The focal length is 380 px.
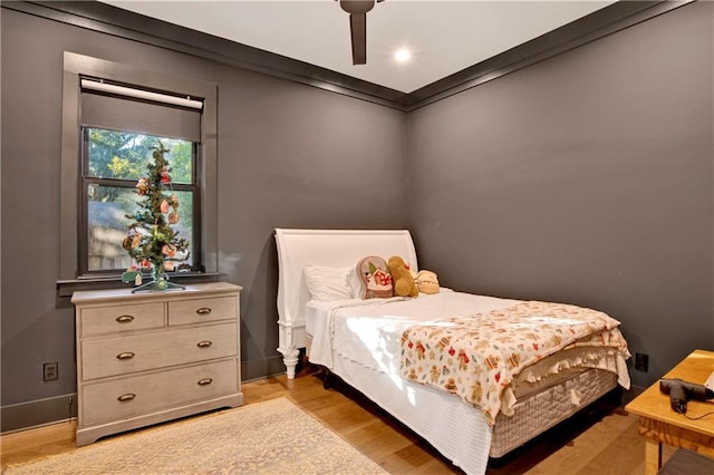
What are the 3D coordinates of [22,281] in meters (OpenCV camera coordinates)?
(-2.14, 0.28, 2.44)

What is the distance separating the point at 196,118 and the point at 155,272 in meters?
1.33

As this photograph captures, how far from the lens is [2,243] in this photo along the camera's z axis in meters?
2.38

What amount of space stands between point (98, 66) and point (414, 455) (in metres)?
3.26

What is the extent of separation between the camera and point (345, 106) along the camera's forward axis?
3.96 metres

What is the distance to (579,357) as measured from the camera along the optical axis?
2229mm

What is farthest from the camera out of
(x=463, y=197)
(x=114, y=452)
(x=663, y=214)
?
(x=463, y=197)

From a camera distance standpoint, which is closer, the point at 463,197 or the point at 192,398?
the point at 192,398

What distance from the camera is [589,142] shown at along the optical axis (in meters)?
2.90

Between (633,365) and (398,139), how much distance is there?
10.0 feet

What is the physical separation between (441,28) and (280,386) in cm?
316

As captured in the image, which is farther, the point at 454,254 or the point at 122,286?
the point at 454,254

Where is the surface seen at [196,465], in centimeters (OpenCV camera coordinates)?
(-84, 120, 199)

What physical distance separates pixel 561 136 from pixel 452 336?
2056 millimetres

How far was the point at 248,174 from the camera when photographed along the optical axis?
10.9 feet

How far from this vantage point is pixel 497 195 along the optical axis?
11.6 ft

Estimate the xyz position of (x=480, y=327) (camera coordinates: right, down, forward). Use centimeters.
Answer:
(71, 52, 218)

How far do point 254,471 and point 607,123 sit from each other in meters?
3.24

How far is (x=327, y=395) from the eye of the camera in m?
2.92

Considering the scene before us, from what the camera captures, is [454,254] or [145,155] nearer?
[145,155]

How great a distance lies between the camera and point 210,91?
123 inches

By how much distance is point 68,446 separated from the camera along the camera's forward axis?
2209mm

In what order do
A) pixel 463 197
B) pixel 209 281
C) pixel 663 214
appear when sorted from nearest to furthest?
pixel 663 214 → pixel 209 281 → pixel 463 197
